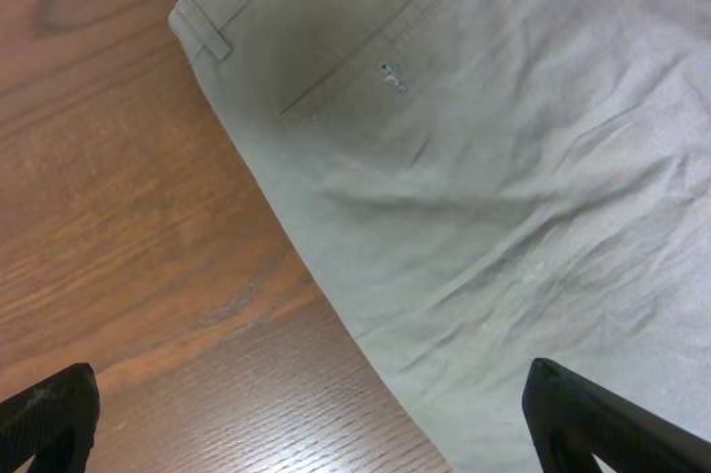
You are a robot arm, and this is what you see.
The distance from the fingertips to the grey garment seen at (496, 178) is 20 centimeters.
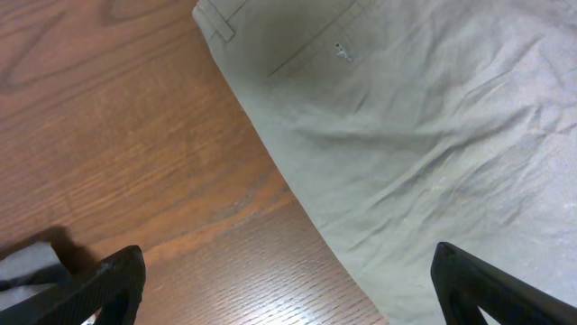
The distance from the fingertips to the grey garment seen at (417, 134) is 20 centimeters.
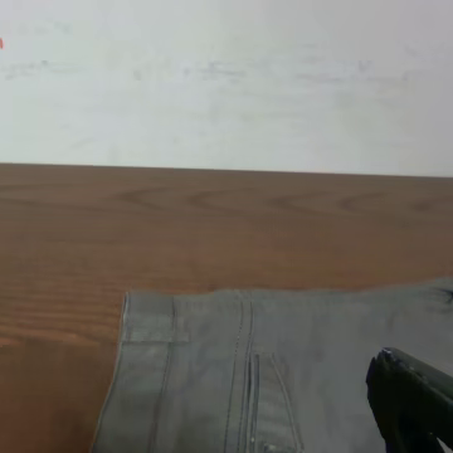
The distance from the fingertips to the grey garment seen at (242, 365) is 23 centimeters.
